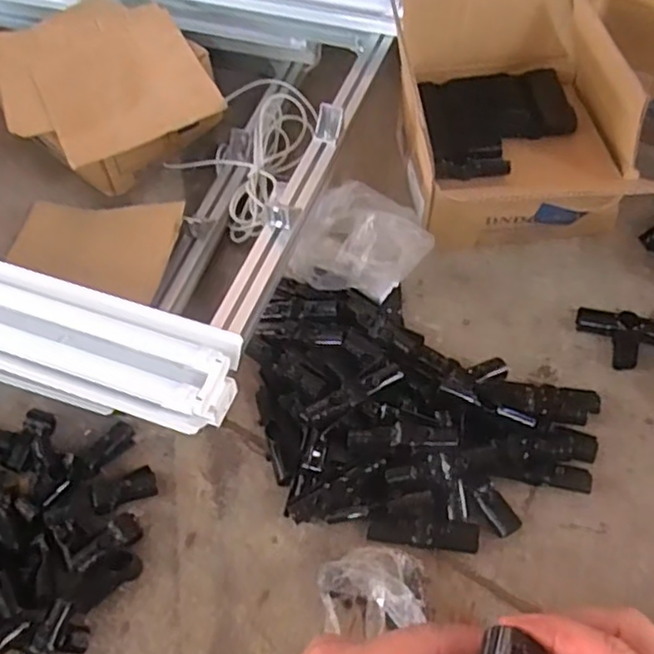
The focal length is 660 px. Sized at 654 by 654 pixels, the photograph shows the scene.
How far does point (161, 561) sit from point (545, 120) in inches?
34.91

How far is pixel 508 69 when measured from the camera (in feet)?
3.790

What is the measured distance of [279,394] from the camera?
882 mm

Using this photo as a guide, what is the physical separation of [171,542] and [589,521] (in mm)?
508

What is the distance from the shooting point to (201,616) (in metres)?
0.748

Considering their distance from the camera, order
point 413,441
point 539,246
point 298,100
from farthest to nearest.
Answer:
point 298,100, point 539,246, point 413,441

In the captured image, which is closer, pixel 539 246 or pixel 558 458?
pixel 558 458

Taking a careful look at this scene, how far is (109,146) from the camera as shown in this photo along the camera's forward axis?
1060mm

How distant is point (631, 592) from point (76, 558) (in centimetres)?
64.2

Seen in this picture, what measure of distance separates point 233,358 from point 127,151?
53.8 cm

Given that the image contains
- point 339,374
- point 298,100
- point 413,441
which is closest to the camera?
point 413,441

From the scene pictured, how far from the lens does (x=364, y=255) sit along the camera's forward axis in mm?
911

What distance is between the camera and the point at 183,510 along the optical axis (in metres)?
0.818

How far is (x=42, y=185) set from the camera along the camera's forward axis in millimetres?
1145

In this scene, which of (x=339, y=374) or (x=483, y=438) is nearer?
(x=483, y=438)

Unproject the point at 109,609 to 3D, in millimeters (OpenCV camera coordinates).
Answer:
(-249, 324, 754)

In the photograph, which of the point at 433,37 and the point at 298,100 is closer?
the point at 433,37

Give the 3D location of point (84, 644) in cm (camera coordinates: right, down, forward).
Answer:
(-27.1, 35.5, 73.5)

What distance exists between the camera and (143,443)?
86.6 centimetres

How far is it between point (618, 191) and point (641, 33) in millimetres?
312

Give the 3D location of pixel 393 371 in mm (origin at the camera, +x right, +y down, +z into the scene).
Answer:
(85, 57, 843)

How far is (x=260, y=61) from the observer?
1277mm

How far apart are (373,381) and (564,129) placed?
0.576m
